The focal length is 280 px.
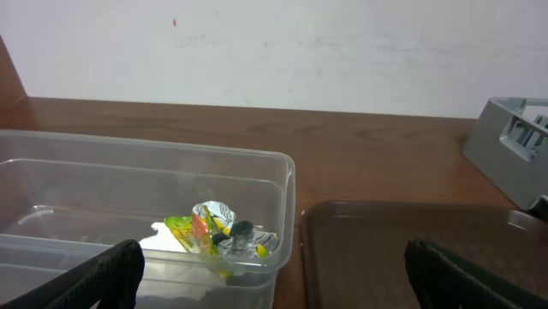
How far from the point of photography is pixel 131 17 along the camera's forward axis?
1.708 ft

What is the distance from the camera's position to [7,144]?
0.289 metres

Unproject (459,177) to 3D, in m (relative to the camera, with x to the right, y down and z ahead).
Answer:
(0.285, 0.035, 0.428)

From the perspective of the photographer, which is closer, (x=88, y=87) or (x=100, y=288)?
(x=100, y=288)

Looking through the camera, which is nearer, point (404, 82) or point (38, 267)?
point (38, 267)

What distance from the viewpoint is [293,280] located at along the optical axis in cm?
26.4

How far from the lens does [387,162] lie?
45.4cm

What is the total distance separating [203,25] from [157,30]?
91 millimetres

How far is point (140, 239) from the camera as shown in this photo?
294mm

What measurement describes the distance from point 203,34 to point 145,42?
11.6 centimetres

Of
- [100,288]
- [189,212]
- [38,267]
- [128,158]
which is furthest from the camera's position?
[189,212]

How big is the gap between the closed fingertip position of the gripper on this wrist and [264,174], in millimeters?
186

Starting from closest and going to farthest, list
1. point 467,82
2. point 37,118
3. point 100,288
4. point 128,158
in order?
point 100,288, point 128,158, point 37,118, point 467,82

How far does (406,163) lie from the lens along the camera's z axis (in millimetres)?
454

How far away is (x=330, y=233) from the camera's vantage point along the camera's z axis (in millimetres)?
315

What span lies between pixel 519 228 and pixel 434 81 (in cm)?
34.4

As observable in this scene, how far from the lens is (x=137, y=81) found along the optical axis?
58.4 cm

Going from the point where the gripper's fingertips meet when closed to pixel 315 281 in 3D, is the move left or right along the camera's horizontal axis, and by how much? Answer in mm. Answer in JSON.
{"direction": "right", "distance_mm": 39}

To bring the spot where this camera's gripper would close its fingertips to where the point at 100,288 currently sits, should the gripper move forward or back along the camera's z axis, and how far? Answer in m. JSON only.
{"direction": "back", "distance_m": 0.023}

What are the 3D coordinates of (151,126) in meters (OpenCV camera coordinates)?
(-0.230, -0.052, 0.515)

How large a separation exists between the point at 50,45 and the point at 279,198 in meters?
0.590

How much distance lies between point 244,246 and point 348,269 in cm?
12.7

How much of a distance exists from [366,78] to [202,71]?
34.0 centimetres

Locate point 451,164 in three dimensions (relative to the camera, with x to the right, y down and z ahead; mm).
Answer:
(292, 16, 458)

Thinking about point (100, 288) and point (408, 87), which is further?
point (408, 87)

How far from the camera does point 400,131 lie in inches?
21.60

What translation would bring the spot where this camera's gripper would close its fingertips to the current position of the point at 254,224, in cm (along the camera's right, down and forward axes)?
(-2.3, 4.5, 21.9)
